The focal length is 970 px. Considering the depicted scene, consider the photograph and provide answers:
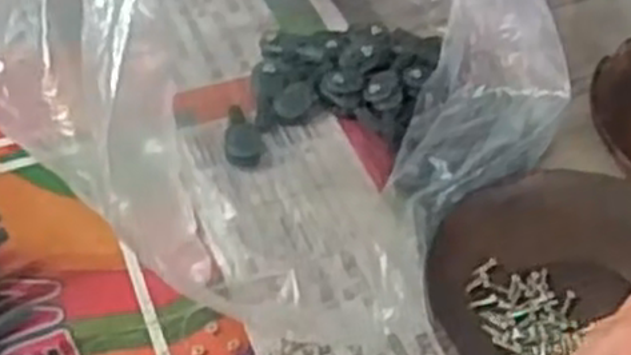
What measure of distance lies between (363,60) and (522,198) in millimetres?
100

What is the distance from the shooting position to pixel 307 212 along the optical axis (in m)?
0.383

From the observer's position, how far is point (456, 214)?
0.366 meters

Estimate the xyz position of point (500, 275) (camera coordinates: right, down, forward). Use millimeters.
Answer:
(67, 35, 352)

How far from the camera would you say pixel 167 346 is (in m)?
0.342

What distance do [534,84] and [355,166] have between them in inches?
3.13

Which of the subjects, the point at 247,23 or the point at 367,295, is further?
the point at 247,23

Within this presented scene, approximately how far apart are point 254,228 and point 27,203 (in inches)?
3.54

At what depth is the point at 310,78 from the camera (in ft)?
1.385

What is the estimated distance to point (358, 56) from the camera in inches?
16.99

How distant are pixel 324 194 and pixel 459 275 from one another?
2.75 inches

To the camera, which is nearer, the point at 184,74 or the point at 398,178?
the point at 398,178

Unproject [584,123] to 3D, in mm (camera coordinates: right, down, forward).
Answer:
(115, -23, 413)

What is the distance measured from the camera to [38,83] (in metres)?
0.378

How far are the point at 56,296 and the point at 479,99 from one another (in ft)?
0.594

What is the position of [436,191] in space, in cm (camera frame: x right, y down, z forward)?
(4.6, 0.5, 36.6)

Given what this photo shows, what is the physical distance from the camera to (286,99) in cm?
41.5

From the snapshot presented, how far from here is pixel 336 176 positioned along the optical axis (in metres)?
0.398

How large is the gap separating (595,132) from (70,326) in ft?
0.739

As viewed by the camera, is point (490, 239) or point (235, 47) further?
point (235, 47)

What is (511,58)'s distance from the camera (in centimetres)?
38.7
